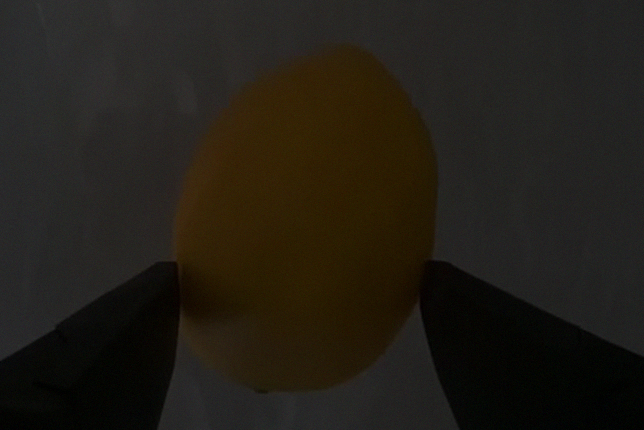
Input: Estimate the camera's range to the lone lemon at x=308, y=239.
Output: The camera sees the lone lemon at x=308, y=239 at a depth of 0.101 metres.
